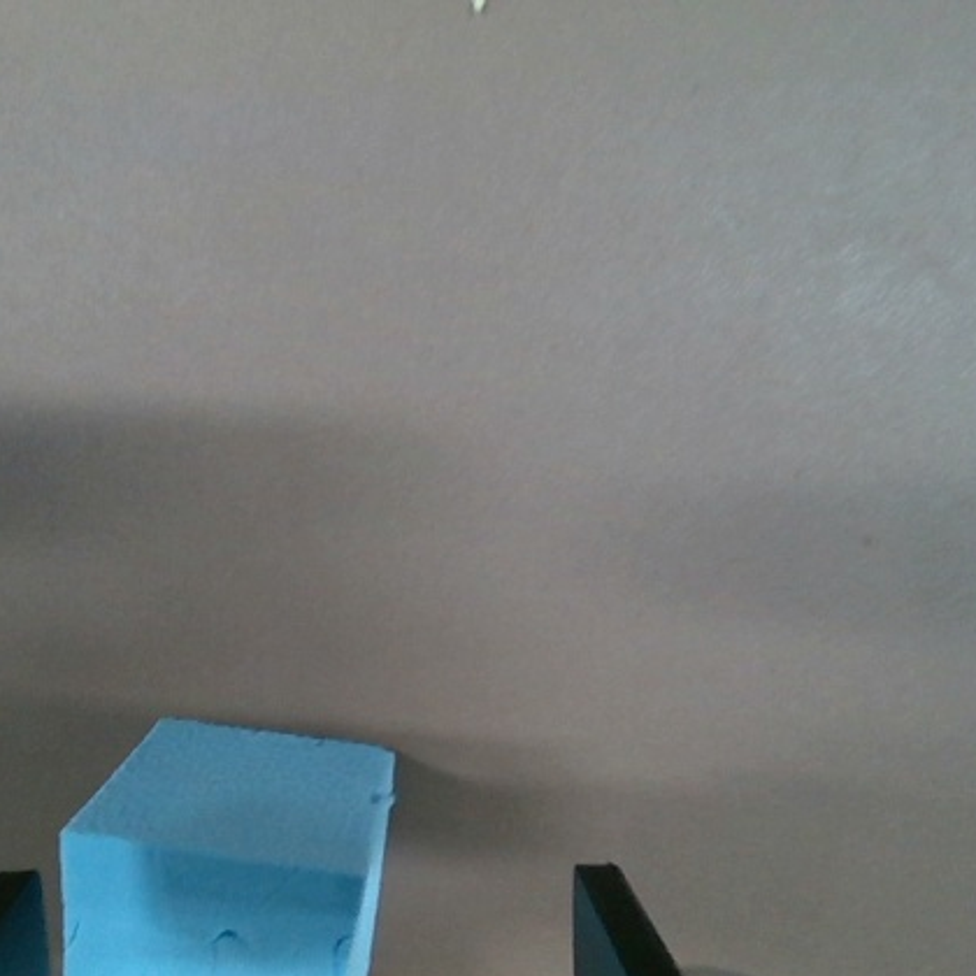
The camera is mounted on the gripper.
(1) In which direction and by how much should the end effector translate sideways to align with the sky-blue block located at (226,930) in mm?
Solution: Left: 15 millimetres
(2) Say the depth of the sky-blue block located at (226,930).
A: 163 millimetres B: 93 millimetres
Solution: A
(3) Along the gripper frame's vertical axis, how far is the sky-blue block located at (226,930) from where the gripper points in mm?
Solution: Down: 8 millimetres
